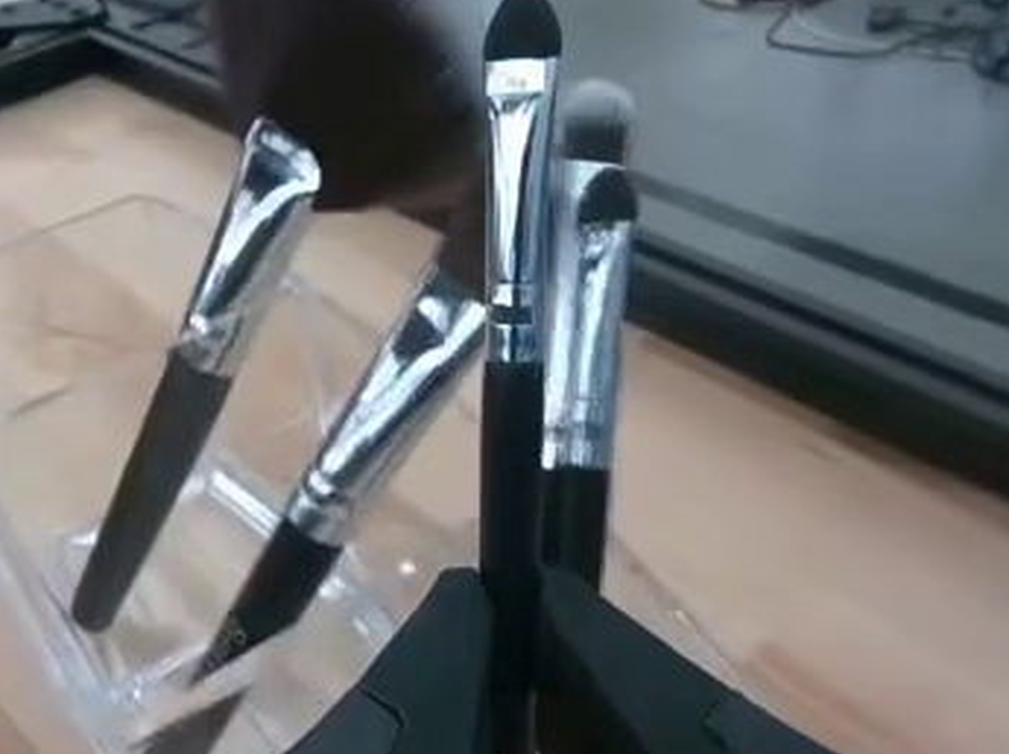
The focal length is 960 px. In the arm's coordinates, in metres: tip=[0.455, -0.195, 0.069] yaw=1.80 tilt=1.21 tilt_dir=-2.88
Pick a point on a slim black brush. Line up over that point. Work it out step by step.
Slim black brush: pixel (510, 290)
Spot straight below the gripper: (507, 607)
Offset right in the picture ~ 0.001 m
Offset up in the picture ~ 0.019 m
Picture right, in the arm's axes = (cos(yaw), sin(yaw)) = (cos(1.80), sin(1.80)) = (-0.227, 0.974)
Picture up, in the arm's axes = (-sin(yaw), cos(yaw)) = (-0.974, -0.227)
Move = offset right * picture right + offset up * picture up = 0.001 * (-0.227, 0.974) + 0.019 * (-0.974, -0.227) = (-0.019, -0.003) m
Goal = tip + move = (0.455, -0.195) + (-0.019, -0.003) = (0.436, -0.198) m
Length of the move = sqrt((-0.019)**2 + (-0.003)**2) = 0.019 m
Already lined up (within 0.02 m)? 0.019 < 0.02, so yes
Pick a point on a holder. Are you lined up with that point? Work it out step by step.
Holder: pixel (7, 466)
Spot straight below the gripper: (507, 607)
Offset right in the picture ~ -0.127 m
Offset up in the picture ~ 0.119 m
Picture right, in the arm's axes = (cos(yaw), sin(yaw)) = (cos(1.80), sin(1.80)) = (-0.227, 0.974)
Picture up, in the arm's axes = (-sin(yaw), cos(yaw)) = (-0.974, -0.227)
Move = offset right * picture right + offset up * picture up = -0.127 * (-0.227, 0.974) + 0.119 * (-0.974, -0.227) = (-0.087, -0.151) m
Goal = tip + move = (0.455, -0.195) + (-0.087, -0.151) = (0.368, -0.346) m
Length of the move = sqrt((-0.087)**2 + (-0.151)**2) = 0.174 m
Lined up (within 0.02 m)? 0.174 >= 0.02, so no
